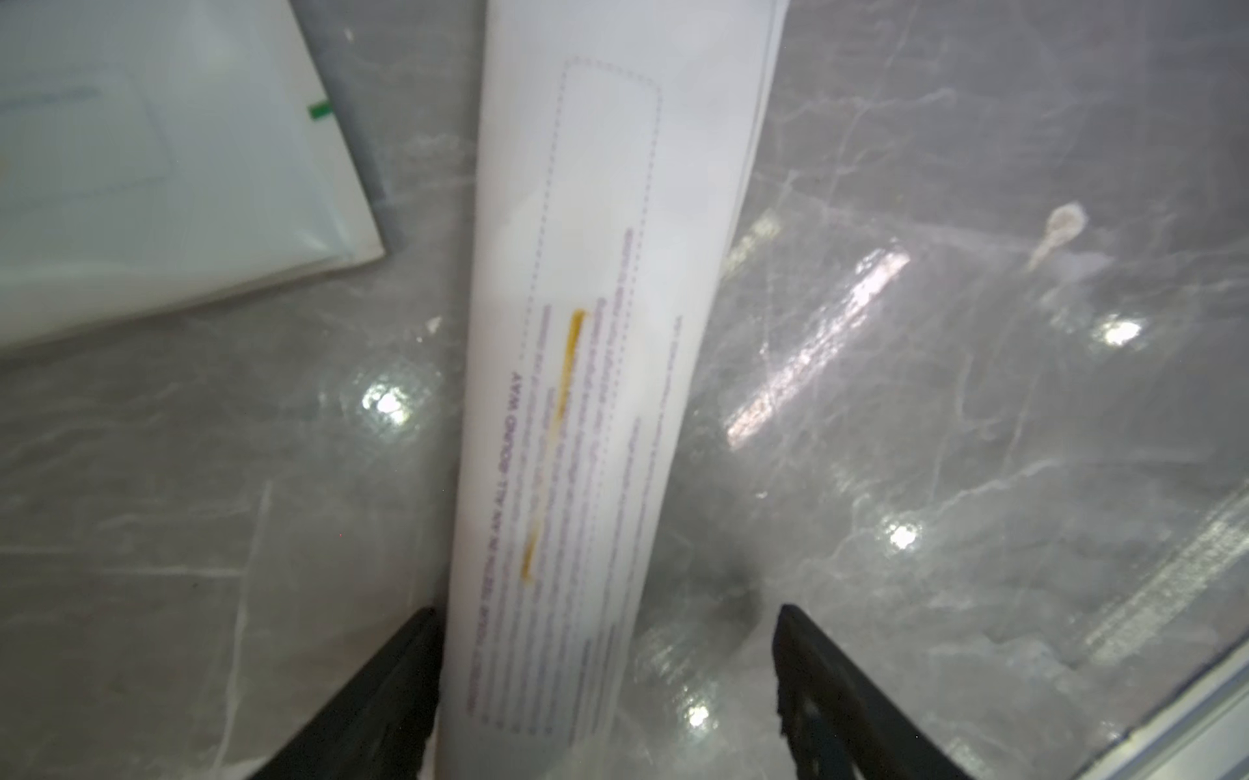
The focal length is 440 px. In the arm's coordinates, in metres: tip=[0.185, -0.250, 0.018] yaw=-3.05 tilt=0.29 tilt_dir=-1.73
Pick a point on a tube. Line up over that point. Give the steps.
Tube: pixel (622, 90)
Where the gripper would land: (612, 629)
Offset right in the image ≈ 0.001 m
Offset up in the image ≈ 0.098 m
Image right, in the arm's axes = (cos(yaw), sin(yaw)) = (cos(-3.05), sin(-3.05)) = (-0.996, -0.091)
Image up, in the arm's axes = (-sin(yaw), cos(yaw)) = (0.091, -0.996)
Move = offset right × image right + offset up × image up = 0.001 × (-0.996, -0.091) + 0.098 × (0.091, -0.996) = (0.008, -0.098) m
Goal = tip + move = (0.185, -0.250) + (0.008, -0.098) = (0.193, -0.348) m
Length of the move = √(0.008² + (-0.098)²) = 0.098 m
Lined up to begin with (within 0.02 m)? 0.098 ≥ 0.02, so no
